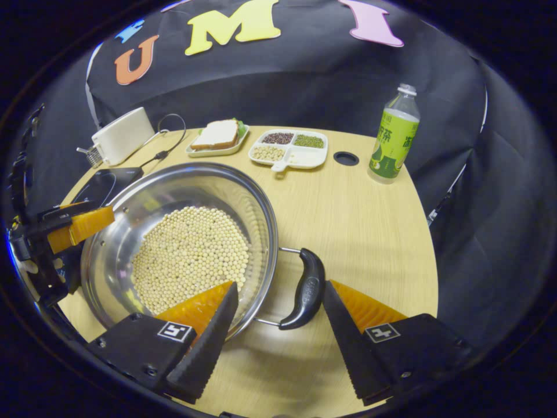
### The point at column 380, row 231 — depth? (Unit: cm) Tell me briefly.
25.1 centimeters.

### The point at column 346, row 169 — depth? (Unit: cm) Tell me briefly.
35.4 centimeters.

### The point at column 315, row 143 — depth? (Unit: cm) Tell me briefly.
40.5 centimeters.

### The point at column 418, row 270 — depth? (Unit: cm) Tell me briefly.
20.0 centimeters.

### The point at column 220, row 238 — depth? (Unit: cm) Tell me briefly.
23.9 centimeters.

### The point at column 151, row 162 — depth? (Unit: cm) Tell me briefly.
43.6 centimeters.

